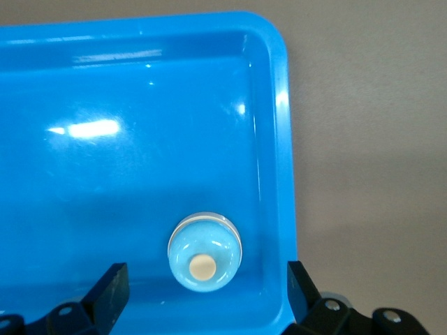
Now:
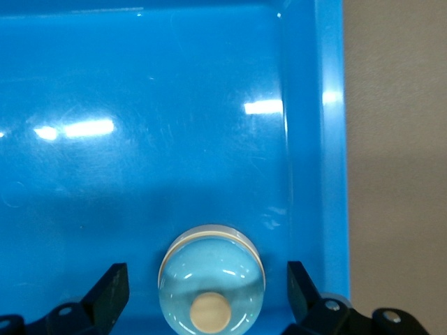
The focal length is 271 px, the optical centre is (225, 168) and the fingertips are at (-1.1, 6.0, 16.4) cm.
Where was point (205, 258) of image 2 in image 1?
[200, 234]
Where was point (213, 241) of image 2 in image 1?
[205, 222]
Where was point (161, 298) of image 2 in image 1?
[170, 260]
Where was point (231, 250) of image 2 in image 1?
[218, 229]
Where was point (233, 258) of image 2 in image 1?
[219, 234]
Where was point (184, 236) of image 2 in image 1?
[186, 219]
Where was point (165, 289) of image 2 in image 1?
[172, 255]
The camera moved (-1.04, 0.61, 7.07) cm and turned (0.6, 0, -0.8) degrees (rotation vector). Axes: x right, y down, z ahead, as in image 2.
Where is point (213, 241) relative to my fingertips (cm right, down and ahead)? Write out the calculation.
Match in image 1: (205, 222)
Lens distortion: small
Without the rotation = (205, 222) rotated by (-0.6, 0, 0.8) degrees = (204, 225)
Shift in y = 225 − 241 = -16 px
Pixels from centre = 225 − 168 = 57 px
Depth = (focal length × move down − pixels from centre × move ahead) ÷ shift = (271 × 0.61 − 57 × 7.07) ÷ (-16) = (165.31 − 402.99) ÷ (-16) = -237.68 ÷ (-16) = 14.9 cm
Right of the camera = (x − centre x) × depth ÷ focal length = (213 − 225) × 14.9 ÷ 271 = -0.7 cm
Down from the camera = (y − centre y) × depth ÷ focal length = (241 − 168) × 14.9 ÷ 271 = 4.0 cm
From the fingertips = (right, down, depth) − fingertips = (-0.7, 4.0, 14.9) − (-1.1, 6.0, 16.4) = (0.4, -2.0, -1.5) cm
If I closed now, would that point be between the fingertips? no
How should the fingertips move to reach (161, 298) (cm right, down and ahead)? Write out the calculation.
Match in image 1: (170, 260)
Lens distortion: small
Without the rotation = (170, 260) rotated by (-0.6, 0, 0.8) degrees = (168, 262)
Shift in y = 262 − 298 = -36 px
Pixels from centre = 262 − 168 = 94 px
Depth = (focal length × move down − pixels from centre × move ahead) ÷ shift = (271 × 0.61 − 94 × 7.07) ÷ (-36) = (165.31 − 664.58) ÷ (-36) = -499.27 ÷ (-36) = 13.9 cm
Right of the camera = (x − centre x) × depth ÷ focal length = (161 − 225) × 13.9 ÷ 271 = -3.3 cm
Down from the camera = (y − centre y) × depth ÷ focal length = (298 − 168) × 13.9 ÷ 271 = 6.7 cm
From the fingertips = (right, down, depth) − fingertips = (-3.3, 6.7, 13.9) − (-1.1, 6.0, 16.4) = (-2.2, 0.7, -2.5) cm
If I closed now, would that point be between the fingertips? maybe
